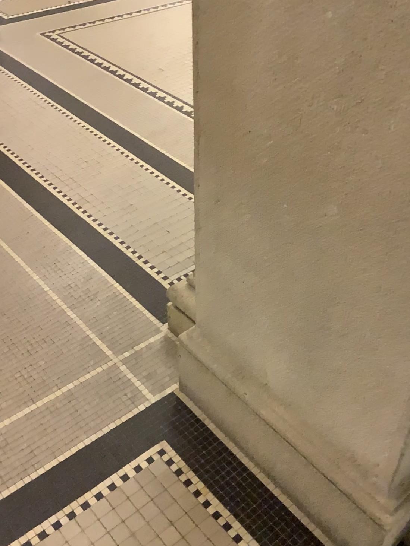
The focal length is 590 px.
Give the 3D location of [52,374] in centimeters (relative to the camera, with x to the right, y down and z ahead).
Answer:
(-47, 31, 181)

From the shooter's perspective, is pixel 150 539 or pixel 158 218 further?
pixel 158 218

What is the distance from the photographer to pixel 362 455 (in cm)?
122

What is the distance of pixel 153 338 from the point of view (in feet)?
6.34

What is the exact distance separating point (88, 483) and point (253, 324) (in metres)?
0.62

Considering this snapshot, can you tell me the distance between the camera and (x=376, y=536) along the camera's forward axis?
4.28 feet

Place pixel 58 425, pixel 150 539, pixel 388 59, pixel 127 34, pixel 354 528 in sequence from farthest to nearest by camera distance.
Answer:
pixel 127 34, pixel 58 425, pixel 150 539, pixel 354 528, pixel 388 59

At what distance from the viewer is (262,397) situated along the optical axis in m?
1.43

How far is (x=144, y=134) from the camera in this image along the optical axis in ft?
9.99

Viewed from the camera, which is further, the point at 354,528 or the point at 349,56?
the point at 354,528

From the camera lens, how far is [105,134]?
3057 millimetres

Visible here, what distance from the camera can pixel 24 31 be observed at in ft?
14.0

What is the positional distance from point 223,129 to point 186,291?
0.76m

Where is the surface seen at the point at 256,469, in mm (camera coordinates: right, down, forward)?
(135, 515, 1541)

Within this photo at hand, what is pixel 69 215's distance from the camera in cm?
249

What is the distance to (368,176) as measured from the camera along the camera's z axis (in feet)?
3.02

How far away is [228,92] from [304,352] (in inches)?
21.5

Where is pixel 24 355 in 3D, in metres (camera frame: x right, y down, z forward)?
(-0.57, 0.26, 1.87)

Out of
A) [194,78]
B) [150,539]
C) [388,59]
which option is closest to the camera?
[388,59]

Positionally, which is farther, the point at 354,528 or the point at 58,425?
the point at 58,425

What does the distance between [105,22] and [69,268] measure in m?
2.86

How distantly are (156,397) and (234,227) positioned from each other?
2.33 ft

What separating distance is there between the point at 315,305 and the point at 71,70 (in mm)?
3069
